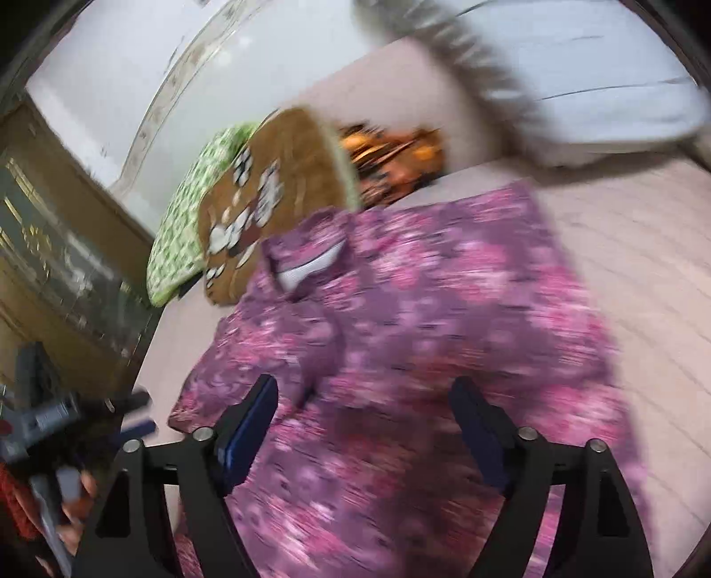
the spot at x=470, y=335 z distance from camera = 18.0cm
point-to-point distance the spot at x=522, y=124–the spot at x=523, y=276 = 14.5cm
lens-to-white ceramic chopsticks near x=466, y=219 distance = not in frame
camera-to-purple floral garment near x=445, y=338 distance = 19.1cm
